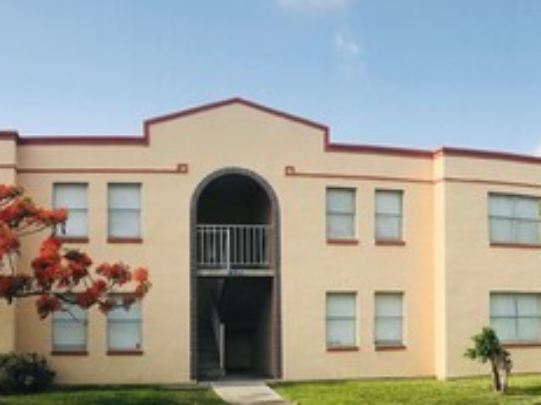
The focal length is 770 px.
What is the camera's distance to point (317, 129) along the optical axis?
2181 cm

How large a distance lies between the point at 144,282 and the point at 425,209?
967 centimetres

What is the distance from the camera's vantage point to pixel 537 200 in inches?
925

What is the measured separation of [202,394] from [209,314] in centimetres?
555

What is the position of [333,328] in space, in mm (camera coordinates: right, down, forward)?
(1741, 3542, 21407)

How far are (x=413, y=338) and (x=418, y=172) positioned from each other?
4781mm

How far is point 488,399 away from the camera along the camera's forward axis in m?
16.9

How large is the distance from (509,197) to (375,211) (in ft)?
13.7

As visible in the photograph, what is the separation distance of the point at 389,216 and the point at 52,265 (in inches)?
408

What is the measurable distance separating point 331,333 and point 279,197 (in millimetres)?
4033

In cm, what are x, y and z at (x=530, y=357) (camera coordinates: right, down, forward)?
(758, 455, 2268)

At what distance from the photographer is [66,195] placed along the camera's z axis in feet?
67.0

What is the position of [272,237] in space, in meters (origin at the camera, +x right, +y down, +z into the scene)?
(0.04, 0.99, 21.19)

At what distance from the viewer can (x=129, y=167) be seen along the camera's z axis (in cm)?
2060

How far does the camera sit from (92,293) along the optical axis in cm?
1575

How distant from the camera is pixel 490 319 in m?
22.3

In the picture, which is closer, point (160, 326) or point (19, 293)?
point (19, 293)

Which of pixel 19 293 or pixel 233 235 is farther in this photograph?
pixel 233 235

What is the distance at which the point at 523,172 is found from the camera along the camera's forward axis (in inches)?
917

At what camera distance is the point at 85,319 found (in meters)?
19.9

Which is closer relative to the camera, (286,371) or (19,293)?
(19,293)
